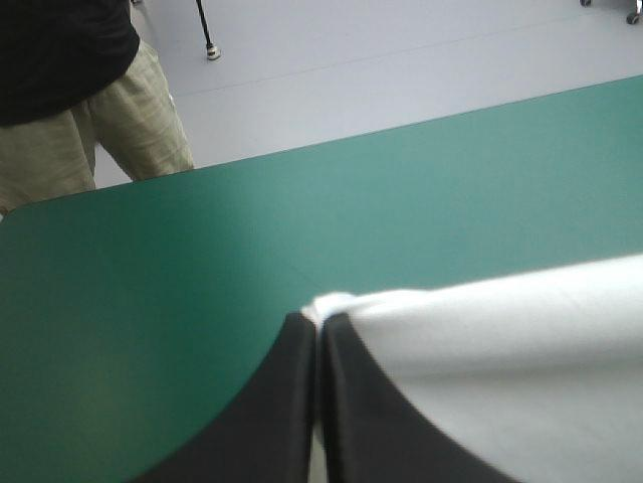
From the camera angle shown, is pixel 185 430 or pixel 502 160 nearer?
pixel 185 430

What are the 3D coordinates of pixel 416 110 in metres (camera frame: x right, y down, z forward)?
(0.413, -0.445, 2.079)

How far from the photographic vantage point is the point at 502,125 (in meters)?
0.814

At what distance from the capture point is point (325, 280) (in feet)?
2.039

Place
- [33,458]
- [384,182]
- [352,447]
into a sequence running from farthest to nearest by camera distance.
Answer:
[384,182] → [33,458] → [352,447]

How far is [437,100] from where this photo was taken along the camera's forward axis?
211.3 centimetres

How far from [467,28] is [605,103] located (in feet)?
6.083

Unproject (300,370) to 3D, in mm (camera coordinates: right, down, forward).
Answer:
(-3, 28, 90)

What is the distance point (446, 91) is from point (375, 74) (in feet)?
1.138

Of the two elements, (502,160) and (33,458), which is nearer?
(33,458)

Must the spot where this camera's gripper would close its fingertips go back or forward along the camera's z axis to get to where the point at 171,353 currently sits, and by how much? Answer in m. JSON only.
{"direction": "forward", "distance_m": 0.448}

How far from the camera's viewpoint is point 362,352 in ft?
0.312

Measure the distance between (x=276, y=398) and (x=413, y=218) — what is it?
62.1cm

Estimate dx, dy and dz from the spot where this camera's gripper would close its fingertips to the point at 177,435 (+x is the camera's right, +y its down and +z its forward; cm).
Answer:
(-14.2, 18.7, 38.2)

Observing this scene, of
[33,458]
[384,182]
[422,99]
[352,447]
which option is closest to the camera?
[352,447]

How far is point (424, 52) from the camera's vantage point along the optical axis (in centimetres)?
239.3

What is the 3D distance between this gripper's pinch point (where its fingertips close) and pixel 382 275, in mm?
508

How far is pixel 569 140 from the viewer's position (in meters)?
0.772

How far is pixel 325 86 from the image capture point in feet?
7.505

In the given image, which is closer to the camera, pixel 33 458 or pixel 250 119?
pixel 33 458

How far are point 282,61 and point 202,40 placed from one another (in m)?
0.543

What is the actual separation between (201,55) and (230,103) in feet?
1.663

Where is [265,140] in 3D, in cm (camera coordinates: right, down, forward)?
(-21.4, -31.7, 205.6)

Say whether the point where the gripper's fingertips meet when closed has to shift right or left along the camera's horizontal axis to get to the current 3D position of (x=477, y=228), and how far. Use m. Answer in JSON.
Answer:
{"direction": "right", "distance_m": 0.211}

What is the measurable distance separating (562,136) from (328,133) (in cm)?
132.2

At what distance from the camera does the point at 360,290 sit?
1.986 feet

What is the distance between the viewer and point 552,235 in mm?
641
